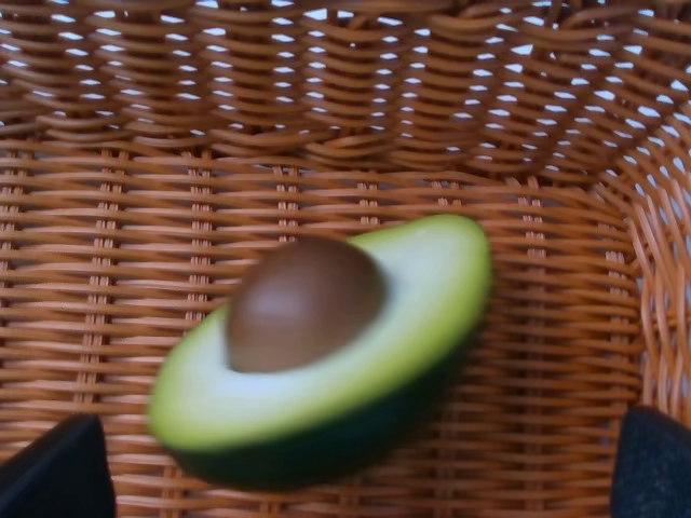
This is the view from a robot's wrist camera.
For this image, determine the depth of the spot at (572, 382).
1: 0.212 m
2: 0.359 m
3: 0.125 m
4: 0.608 m
Answer: 1: 0.212 m
Compute the norm of the vector from the spot at (2, 448) to the spot at (590, 319).
1: 0.189 m
2: 0.278 m
3: 0.088 m
4: 0.129 m
Answer: 1: 0.189 m
Can you tell how far the spot at (2, 448) is from the camera?
1: 0.525 m
2: 0.206 m
3: 0.329 m
4: 0.129 m
Answer: 2: 0.206 m
